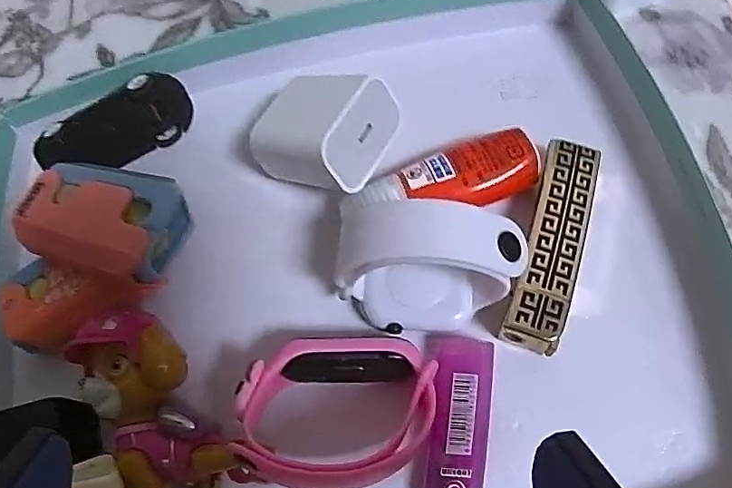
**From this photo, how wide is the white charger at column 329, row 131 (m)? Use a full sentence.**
The real-world width of the white charger at column 329, row 131 is close to 0.051 m.

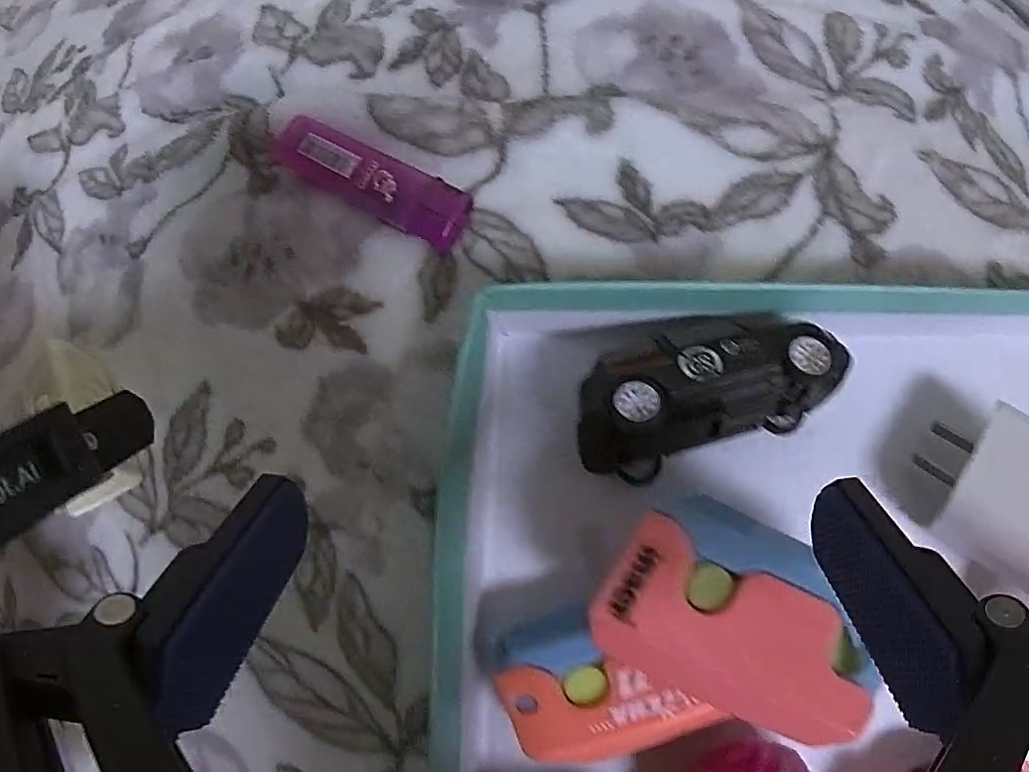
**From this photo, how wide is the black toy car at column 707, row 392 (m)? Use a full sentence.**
The real-world width of the black toy car at column 707, row 392 is close to 0.033 m.

